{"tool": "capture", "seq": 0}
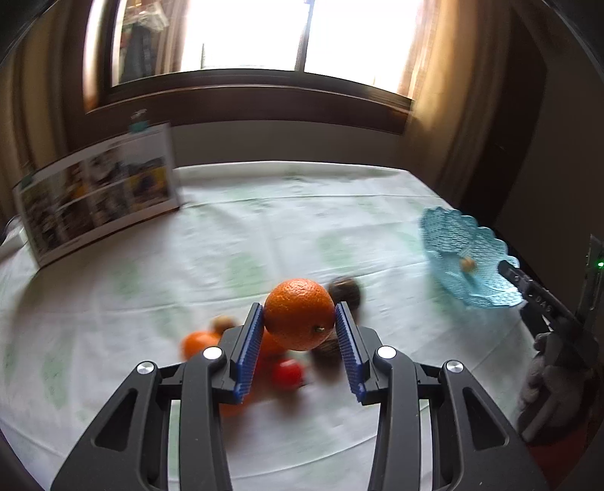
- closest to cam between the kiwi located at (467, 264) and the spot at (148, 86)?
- The kiwi located at (467, 264).
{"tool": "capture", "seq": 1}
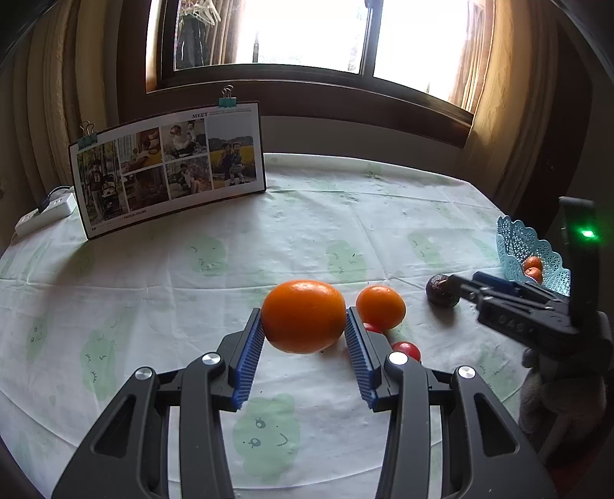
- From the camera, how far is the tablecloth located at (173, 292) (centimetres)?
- 20.3 centimetres.
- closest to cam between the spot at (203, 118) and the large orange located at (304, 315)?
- The large orange located at (304, 315).
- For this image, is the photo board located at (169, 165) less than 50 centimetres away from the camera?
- Yes.
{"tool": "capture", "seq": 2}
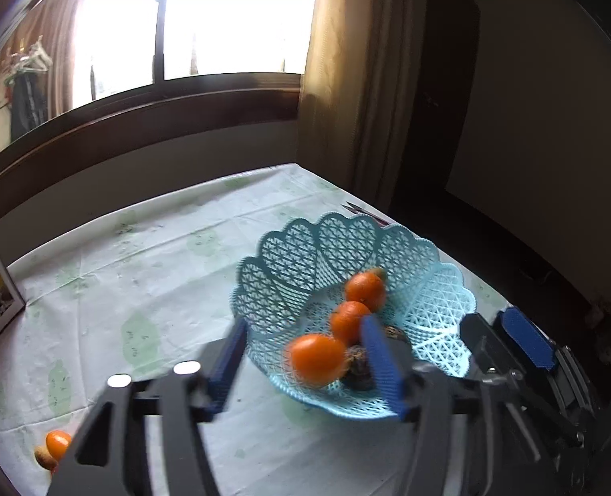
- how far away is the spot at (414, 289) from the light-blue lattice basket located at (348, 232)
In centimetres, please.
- 9.8 centimetres.
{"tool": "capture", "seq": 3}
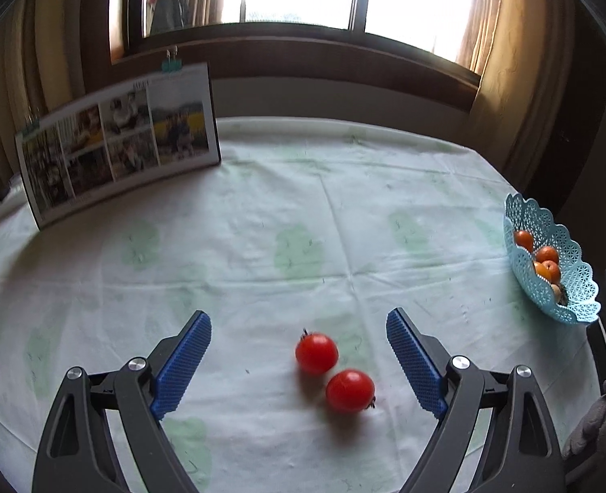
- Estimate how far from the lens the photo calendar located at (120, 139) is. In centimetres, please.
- 22.2 centimetres.
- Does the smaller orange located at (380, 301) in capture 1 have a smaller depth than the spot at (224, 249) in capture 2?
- Yes.
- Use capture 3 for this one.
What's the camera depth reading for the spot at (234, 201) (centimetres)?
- 25.6 centimetres.
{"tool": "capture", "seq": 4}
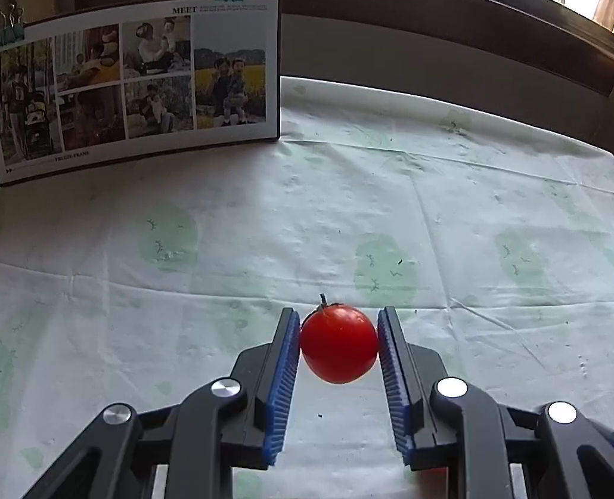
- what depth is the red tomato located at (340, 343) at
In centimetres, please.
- 11.8 centimetres.
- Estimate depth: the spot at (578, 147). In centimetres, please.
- 44.9 centimetres.
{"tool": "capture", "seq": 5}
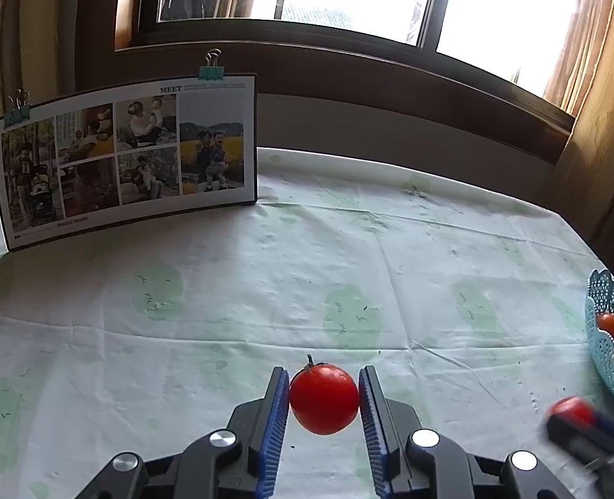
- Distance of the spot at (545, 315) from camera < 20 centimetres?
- No.
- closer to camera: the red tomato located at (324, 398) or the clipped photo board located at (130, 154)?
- The red tomato.
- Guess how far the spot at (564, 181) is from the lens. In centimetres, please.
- 73.1 centimetres.
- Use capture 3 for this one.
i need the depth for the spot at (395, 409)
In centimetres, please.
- 13.2 centimetres.
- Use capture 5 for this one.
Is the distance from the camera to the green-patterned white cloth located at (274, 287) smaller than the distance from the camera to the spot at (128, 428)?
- No.
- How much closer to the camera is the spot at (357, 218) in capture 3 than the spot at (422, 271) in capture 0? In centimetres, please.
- 4.7 centimetres.
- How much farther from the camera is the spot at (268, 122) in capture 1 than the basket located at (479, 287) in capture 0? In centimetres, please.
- 33.7 centimetres.
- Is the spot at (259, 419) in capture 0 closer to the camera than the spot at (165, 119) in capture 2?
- Yes.
